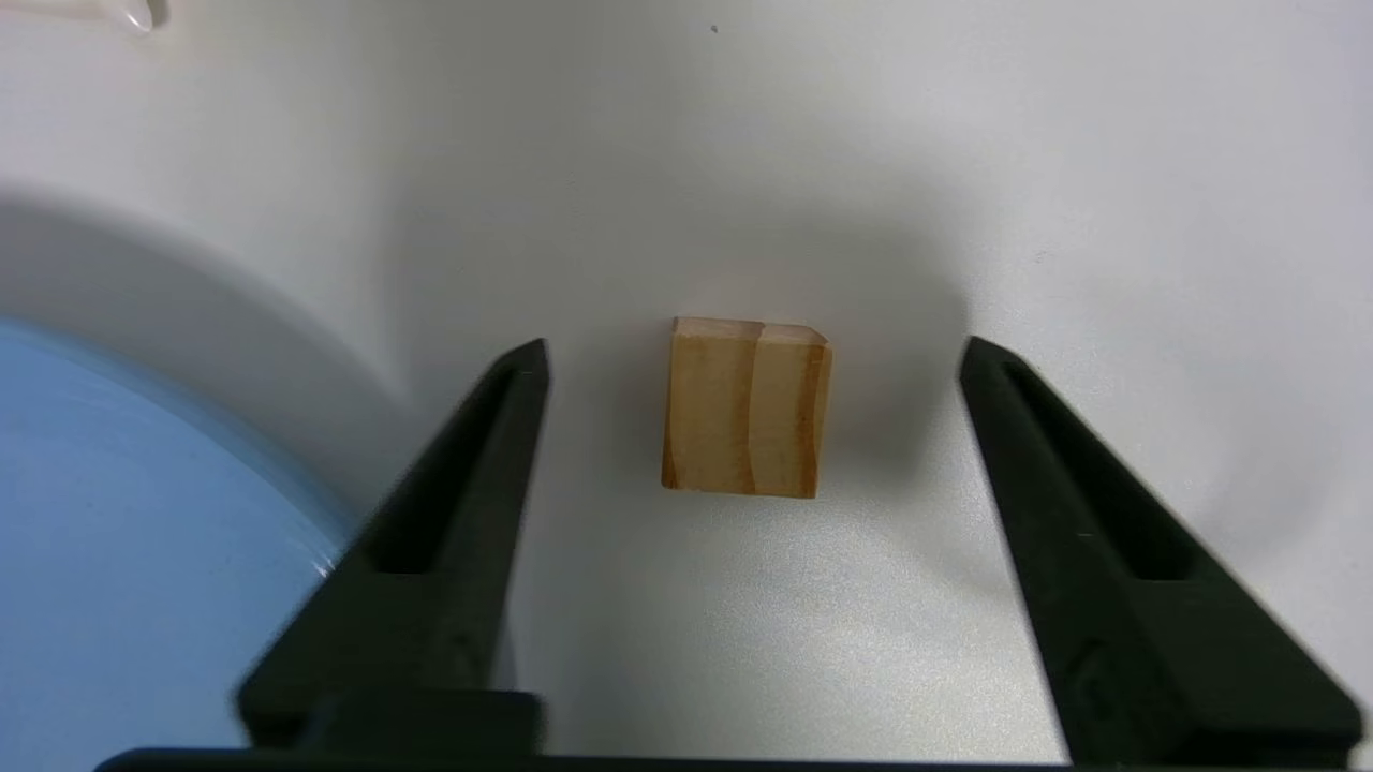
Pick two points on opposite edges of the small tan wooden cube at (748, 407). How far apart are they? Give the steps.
True size: about 2.4 cm
Endpoints: (668, 401), (824, 414)
Size in the image = sqrt((824 - 668)^2 + (414 - 401)^2) = 157 px
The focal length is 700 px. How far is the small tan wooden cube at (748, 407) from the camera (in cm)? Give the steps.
Depth = focal length * true size / size in the image = 700 * 2.4 / 157 = 10.7 cm
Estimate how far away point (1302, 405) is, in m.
0.136
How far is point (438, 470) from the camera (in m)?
0.087
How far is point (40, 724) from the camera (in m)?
0.142
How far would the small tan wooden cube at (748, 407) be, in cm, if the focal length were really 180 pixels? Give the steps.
Depth = focal length * true size / size in the image = 180 * 2.4 / 157 = 2.8 cm
